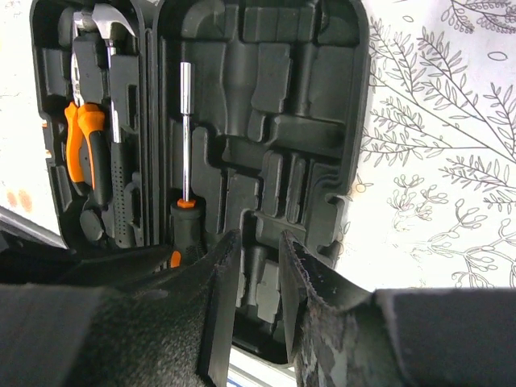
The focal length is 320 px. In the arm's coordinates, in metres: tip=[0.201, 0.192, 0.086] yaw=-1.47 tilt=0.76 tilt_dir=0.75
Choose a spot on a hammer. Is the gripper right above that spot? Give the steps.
Hammer: at (114, 26)
Going straight down, the gripper lands at: (305, 205)
Offset right in the image ≈ -0.154 m
Offset up in the image ≈ 0.117 m
Image right, in the arm's axes = (cos(yaw), sin(yaw)) = (cos(-1.47), sin(-1.47)) = (0.101, -0.995)
Image up, in the arm's axes = (-sin(yaw), cos(yaw)) = (0.995, 0.101)
Move = offset right * image right + offset up * image up = -0.154 * (0.101, -0.995) + 0.117 * (0.995, 0.101) = (0.101, 0.165) m
New position = tip + move = (0.201, 0.192) + (0.101, 0.165) = (0.302, 0.357) m
Length of the move = sqrt(0.101^2 + 0.165^2) = 0.193 m
Lined up (within 0.02 m)? 0.193 >= 0.02, so no
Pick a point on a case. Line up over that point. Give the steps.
Case: at (282, 66)
Going straight down, the gripper lands at: (305, 205)
Offset right in the image ≈ -0.019 m
Offset up in the image ≈ 0.081 m
Image right, in the arm's axes = (cos(yaw), sin(yaw)) = (cos(-1.47), sin(-1.47)) = (0.101, -0.995)
Image up, in the arm's axes = (-sin(yaw), cos(yaw)) = (0.995, 0.101)
Move = offset right * image right + offset up * image up = -0.019 * (0.101, -0.995) + 0.081 * (0.995, 0.101) = (0.079, 0.027) m
New position = tip + move = (0.201, 0.192) + (0.079, 0.027) = (0.280, 0.219) m
Length of the move = sqrt(0.079^2 + 0.027^2) = 0.083 m
Lined up before the move (within 0.02 m)? 0.083 >= 0.02, so no
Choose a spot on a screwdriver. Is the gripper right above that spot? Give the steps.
Screwdriver: at (187, 211)
Going straight down, the gripper lands at: (305, 205)
Offset right in the image ≈ -0.092 m
Offset up in the image ≈ -0.018 m
Image right, in the arm's axes = (cos(yaw), sin(yaw)) = (cos(-1.47), sin(-1.47)) = (0.101, -0.995)
Image up, in the arm's axes = (-sin(yaw), cos(yaw)) = (0.995, 0.101)
Move = offset right * image right + offset up * image up = -0.092 * (0.101, -0.995) + (-0.018) * (0.995, 0.101) = (-0.027, 0.090) m
New position = tip + move = (0.201, 0.192) + (-0.027, 0.090) = (0.174, 0.282) m
Length of the move = sqrt((-0.027)^2 + 0.090^2) = 0.094 m
Lined up (within 0.02 m)? 0.094 >= 0.02, so no
